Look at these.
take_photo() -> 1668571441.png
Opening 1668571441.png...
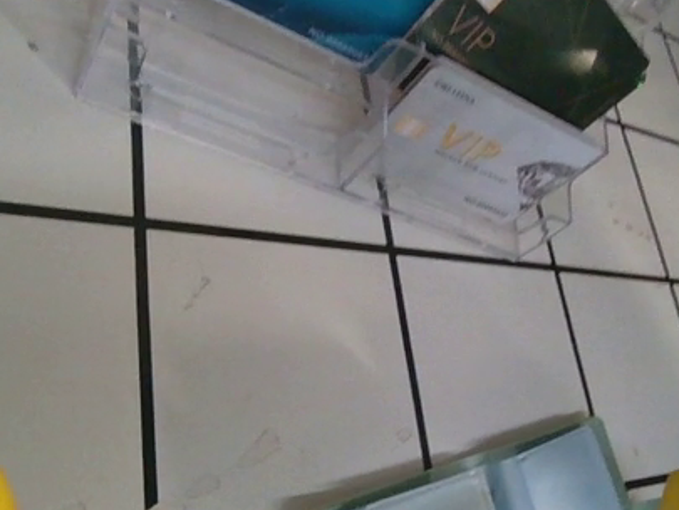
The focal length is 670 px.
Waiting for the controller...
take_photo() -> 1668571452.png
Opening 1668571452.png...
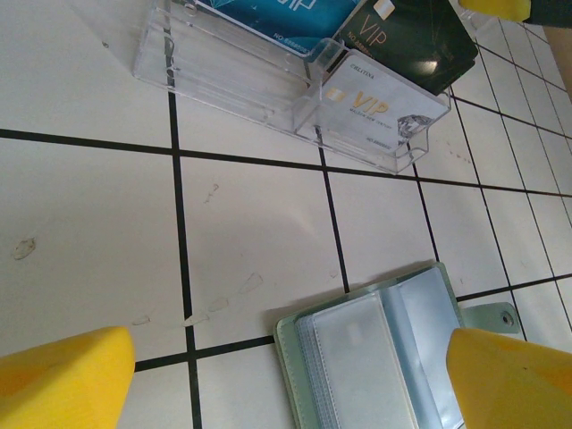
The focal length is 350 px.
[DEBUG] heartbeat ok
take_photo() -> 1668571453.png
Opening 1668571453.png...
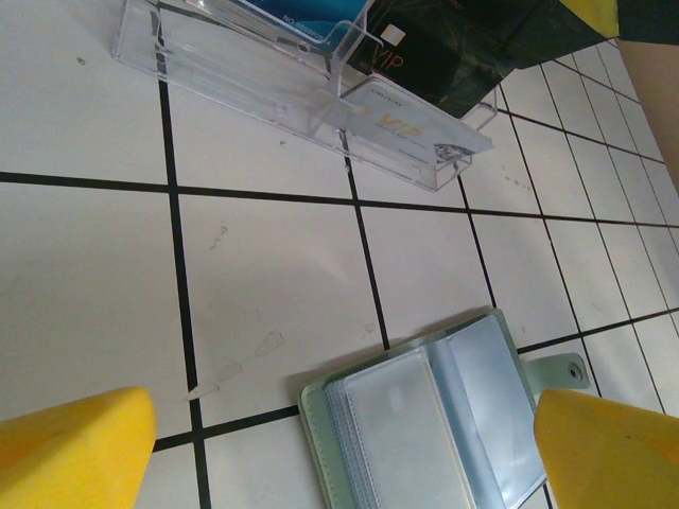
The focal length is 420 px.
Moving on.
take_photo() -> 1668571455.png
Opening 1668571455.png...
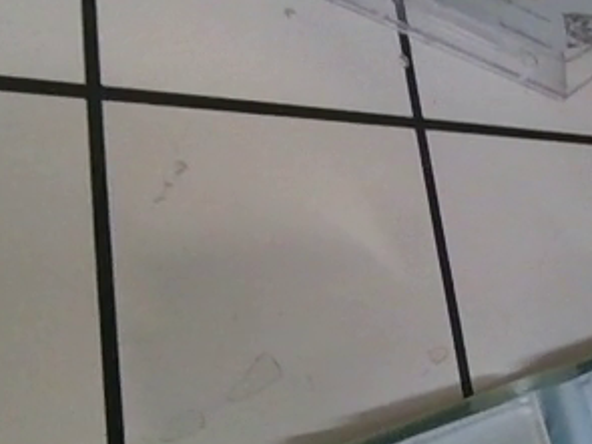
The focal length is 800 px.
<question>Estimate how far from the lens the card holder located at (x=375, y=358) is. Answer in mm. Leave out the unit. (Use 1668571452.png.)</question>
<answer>199</answer>
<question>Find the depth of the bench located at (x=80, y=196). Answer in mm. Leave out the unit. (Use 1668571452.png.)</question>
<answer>153</answer>
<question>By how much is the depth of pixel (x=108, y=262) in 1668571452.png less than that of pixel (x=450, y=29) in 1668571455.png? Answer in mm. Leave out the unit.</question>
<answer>107</answer>
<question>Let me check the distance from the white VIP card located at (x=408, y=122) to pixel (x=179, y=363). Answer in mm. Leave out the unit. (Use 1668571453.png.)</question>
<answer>164</answer>
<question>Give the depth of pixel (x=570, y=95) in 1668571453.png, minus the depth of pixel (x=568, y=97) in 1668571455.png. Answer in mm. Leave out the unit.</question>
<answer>191</answer>
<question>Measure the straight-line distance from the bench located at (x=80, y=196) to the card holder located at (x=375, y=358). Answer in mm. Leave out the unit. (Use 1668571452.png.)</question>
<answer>173</answer>
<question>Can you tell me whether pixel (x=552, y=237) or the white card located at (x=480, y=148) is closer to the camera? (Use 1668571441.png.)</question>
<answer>white card located at (x=480, y=148)</answer>
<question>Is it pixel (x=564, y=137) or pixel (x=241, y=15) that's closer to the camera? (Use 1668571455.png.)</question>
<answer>pixel (x=241, y=15)</answer>
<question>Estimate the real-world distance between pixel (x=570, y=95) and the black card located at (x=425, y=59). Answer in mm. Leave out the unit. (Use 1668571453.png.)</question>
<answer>340</answer>
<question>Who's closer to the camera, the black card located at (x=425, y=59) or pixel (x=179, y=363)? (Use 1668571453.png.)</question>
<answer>pixel (x=179, y=363)</answer>
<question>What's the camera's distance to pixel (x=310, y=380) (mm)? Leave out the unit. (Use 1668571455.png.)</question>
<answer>199</answer>
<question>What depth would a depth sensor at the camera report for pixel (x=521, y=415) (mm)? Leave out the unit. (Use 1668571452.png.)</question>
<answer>67</answer>
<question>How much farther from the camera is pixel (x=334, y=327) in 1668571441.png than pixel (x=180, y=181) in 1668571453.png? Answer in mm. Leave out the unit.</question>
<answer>49</answer>
